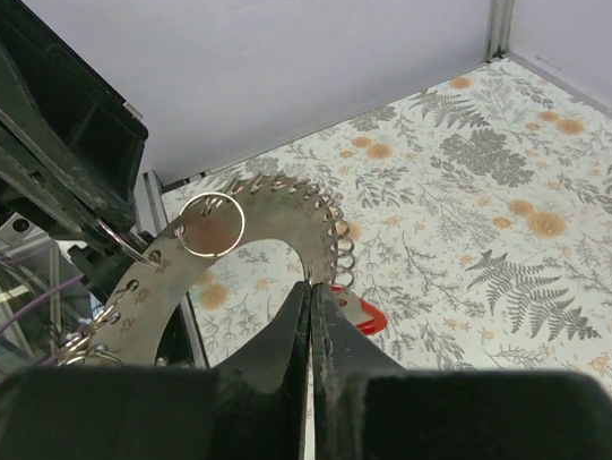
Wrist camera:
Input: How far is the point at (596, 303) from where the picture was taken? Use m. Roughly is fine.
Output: Estimated at 0.49 m.
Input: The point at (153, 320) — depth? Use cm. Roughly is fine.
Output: It's about 15 cm away.
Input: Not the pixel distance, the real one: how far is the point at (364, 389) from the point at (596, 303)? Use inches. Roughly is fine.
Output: It's about 22 in.
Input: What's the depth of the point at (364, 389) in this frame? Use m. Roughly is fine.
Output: About 0.03 m from the camera.
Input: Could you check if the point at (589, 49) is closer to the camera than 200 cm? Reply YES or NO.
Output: YES
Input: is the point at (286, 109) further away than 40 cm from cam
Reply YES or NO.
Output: YES
